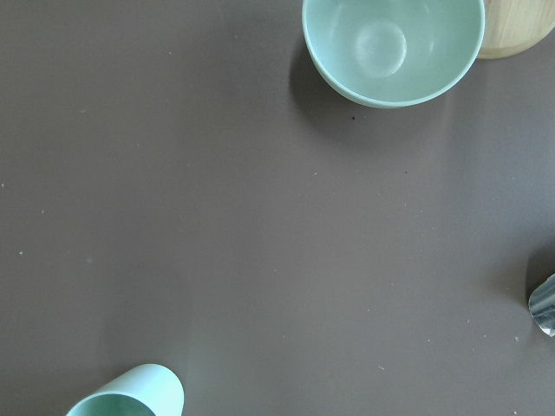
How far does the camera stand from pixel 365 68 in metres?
0.34

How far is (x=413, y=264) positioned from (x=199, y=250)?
18.5 cm

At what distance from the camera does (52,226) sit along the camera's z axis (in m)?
0.35

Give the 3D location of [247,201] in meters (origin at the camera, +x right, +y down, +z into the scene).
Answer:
(-0.027, -0.005, 0.347)

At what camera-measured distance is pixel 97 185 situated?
1.139 ft

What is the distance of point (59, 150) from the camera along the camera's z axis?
348 mm

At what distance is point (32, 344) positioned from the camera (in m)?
0.34

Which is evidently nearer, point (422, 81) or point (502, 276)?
point (422, 81)

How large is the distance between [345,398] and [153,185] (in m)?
0.25

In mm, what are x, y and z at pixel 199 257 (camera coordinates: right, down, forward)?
(-68, 44, 345)

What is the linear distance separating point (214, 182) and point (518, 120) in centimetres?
27.0

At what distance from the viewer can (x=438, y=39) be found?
32.3 centimetres

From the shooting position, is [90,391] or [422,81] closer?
[422,81]

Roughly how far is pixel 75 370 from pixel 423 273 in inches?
12.19

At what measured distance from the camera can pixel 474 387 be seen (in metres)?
0.34

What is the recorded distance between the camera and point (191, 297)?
1.130 feet

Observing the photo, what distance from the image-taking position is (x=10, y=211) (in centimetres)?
34.7

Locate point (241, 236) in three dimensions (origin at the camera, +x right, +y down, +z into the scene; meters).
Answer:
(-0.032, 0.025, 0.346)

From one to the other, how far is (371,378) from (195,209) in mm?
209

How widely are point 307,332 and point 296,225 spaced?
0.09m
